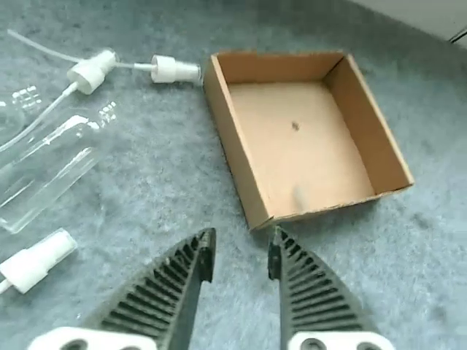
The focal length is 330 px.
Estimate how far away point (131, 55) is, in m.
0.303
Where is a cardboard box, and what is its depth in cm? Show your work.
Pixel: (310, 147)
Edges: (282, 55), (333, 208)
Apparent size = √((333 − 282)² + (208 − 55)²) = 161 px
True size ≈ 15.4 cm
Distance = focal length × true size ÷ apparent size = 330 × 15.4 ÷ 161 = 31.6 cm
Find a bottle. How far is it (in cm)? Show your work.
Pixel: (52, 157)
Edges: (30, 135), (74, 182)
Apparent size = √((74 − 30)² + (182 − 135)²) = 64 px
True size ≈ 4.9 cm
Distance = focal length × true size ÷ apparent size = 330 × 4.9 ÷ 64 = 25.3 cm
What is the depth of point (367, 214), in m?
0.323
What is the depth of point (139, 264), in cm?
23.7
